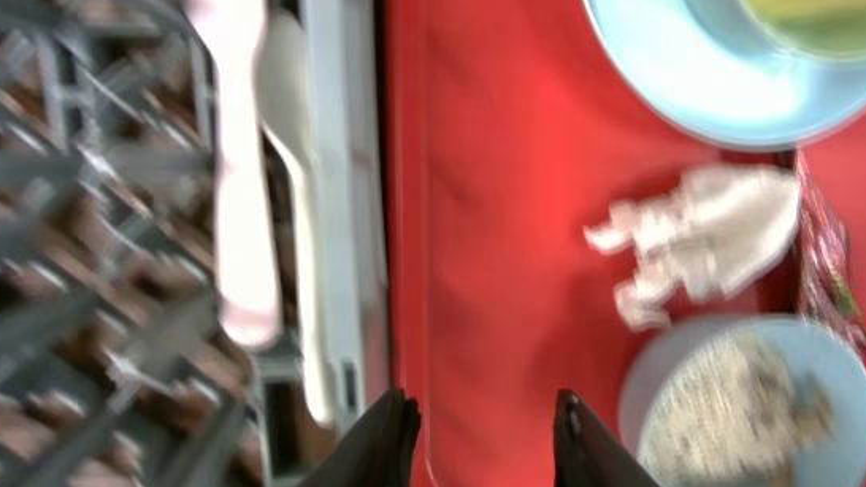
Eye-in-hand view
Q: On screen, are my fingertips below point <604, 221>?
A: yes
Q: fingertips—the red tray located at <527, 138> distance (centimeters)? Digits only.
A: 16.3
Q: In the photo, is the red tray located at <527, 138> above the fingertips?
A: yes
